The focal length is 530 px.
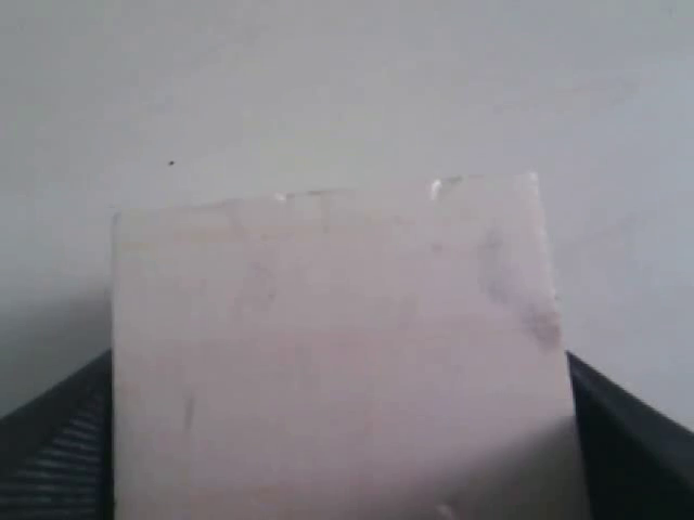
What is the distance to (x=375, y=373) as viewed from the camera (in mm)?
80

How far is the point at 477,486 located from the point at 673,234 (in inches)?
5.96

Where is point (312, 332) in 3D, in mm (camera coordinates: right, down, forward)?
(-5, 15, 81)

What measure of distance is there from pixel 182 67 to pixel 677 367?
192mm

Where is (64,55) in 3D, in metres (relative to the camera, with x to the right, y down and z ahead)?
(-0.097, -0.062, 0.186)

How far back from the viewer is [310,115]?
0.605 ft

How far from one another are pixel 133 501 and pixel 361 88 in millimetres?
146

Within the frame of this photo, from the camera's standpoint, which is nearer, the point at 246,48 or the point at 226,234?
the point at 226,234

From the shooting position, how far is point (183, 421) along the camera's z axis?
0.259 ft

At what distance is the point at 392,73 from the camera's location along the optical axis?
0.188 meters

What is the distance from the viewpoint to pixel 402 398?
0.259 feet

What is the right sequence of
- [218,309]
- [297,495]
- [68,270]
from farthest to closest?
[68,270], [218,309], [297,495]

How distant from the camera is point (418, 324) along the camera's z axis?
0.266 ft

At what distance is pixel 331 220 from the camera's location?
0.085 meters

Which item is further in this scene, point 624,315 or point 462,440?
point 624,315

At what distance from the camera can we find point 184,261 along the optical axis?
8.4 centimetres

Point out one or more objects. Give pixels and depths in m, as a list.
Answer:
- cube (337, 347): 0.081 m

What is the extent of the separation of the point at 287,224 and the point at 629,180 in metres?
0.145
